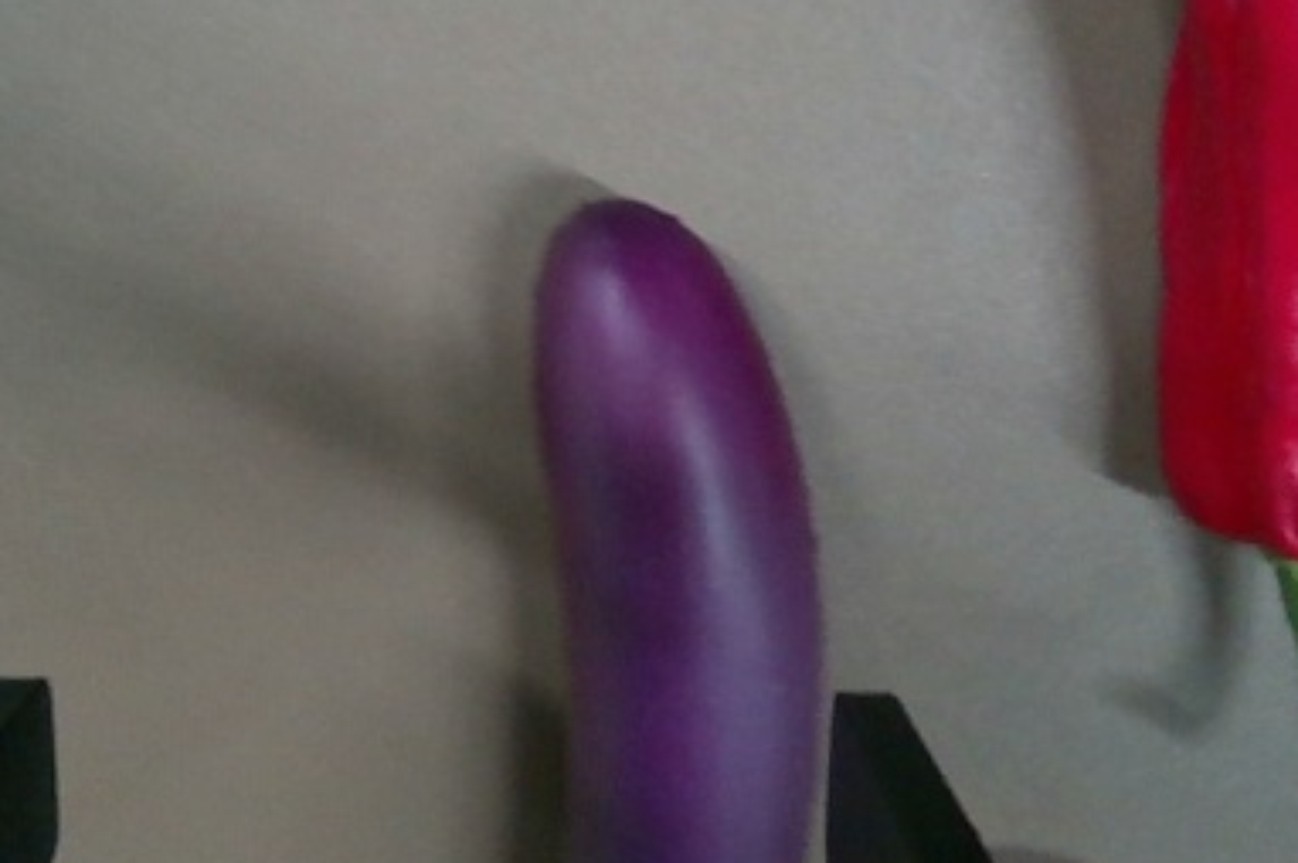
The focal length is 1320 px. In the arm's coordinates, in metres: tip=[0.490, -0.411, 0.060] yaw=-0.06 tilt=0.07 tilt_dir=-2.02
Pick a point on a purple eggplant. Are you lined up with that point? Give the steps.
Purple eggplant: pixel (688, 558)
Where the gripper would land: (476, 577)
Offset right in the image ≈ 0.032 m
Offset up in the image ≈ 0.018 m
Image right, in the arm's axes = (cos(yaw), sin(yaw)) = (cos(-0.06), sin(-0.06)) = (0.998, -0.060)
Image up, in the arm's axes = (-sin(yaw), cos(yaw)) = (0.060, 0.998)
Move = offset right × image right + offset up × image up = 0.032 × (0.998, -0.060) + 0.018 × (0.060, 0.998) = (0.033, 0.016) m
Target = tip + move = (0.490, -0.411) + (0.033, 0.016) = (0.523, -0.395) m
Distance to move = √(0.033² + 0.016²) = 0.037 m
Lined up (within 0.02 m)? 0.037 ≥ 0.02, so no
